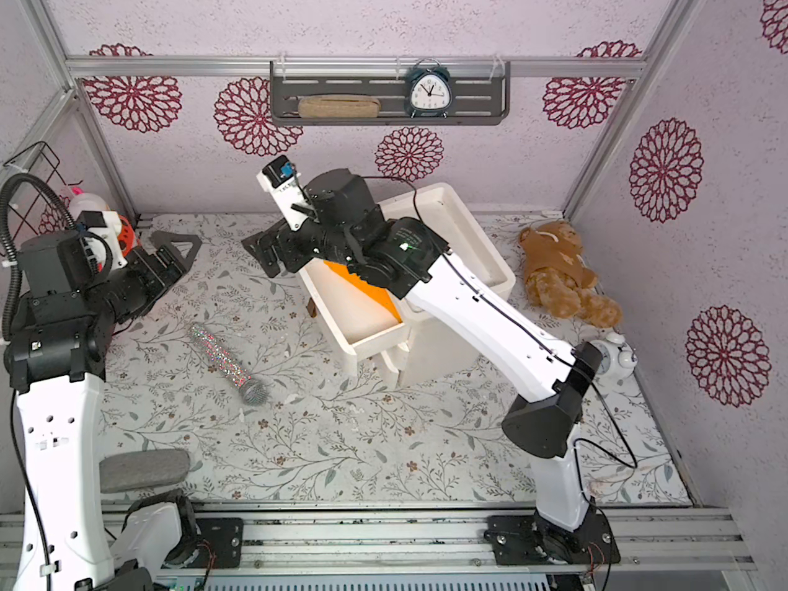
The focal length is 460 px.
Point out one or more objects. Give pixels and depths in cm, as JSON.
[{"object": "glitter silver microphone", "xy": [255, 393], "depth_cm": 87.5}, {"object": "grey oval sponge", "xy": [142, 469], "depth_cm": 79.1}, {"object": "brown teddy bear", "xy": [558, 281], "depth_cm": 97.6}, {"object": "green alarm clock", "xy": [429, 87], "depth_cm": 91.6}]
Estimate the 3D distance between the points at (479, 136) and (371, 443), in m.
0.738
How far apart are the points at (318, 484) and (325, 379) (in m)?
0.199
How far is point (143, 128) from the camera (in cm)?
107.4
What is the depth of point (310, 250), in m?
0.606
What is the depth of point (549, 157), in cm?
115.0
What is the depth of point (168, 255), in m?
0.584
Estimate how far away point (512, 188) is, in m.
1.236
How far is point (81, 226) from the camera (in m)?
0.591
